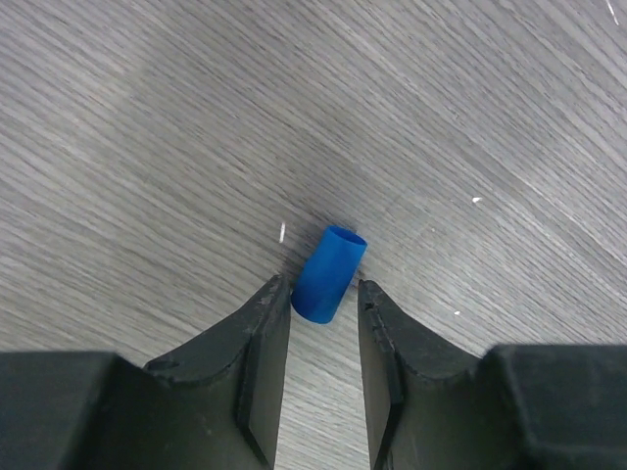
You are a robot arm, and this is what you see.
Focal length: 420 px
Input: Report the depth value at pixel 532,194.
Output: 14.9 centimetres
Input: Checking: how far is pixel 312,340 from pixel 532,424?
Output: 13.2 centimetres
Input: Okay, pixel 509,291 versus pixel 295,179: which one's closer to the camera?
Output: pixel 295,179
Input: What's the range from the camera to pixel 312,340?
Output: 16.0 centimetres
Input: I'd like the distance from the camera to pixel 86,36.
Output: 12.1 centimetres
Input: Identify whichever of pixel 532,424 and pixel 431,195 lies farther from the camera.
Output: pixel 431,195
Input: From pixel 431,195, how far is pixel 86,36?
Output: 11.6 centimetres
